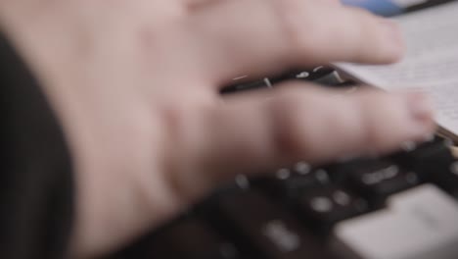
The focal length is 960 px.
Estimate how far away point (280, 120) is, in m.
0.176
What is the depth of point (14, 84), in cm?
16.3
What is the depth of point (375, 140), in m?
0.176
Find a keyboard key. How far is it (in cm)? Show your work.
Position in the image: (376, 179)
Edges: (333, 174), (419, 182)
Apparent size = √((419 - 333)² + (182 - 174)²) = 86 px
Real size ≈ 1.7 cm
Depth = focal length × real size / apparent size = 960 × 1.7 / 86 = 19.0 cm
